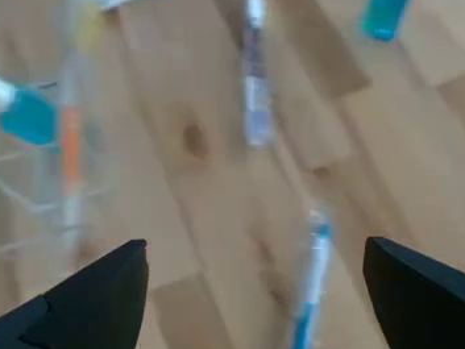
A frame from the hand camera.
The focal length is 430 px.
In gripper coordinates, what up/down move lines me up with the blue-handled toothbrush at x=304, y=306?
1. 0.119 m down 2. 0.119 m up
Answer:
1. 0.119 m down
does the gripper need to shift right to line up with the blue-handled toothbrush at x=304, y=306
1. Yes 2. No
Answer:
1. Yes
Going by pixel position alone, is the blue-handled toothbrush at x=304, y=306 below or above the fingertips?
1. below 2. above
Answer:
1. below
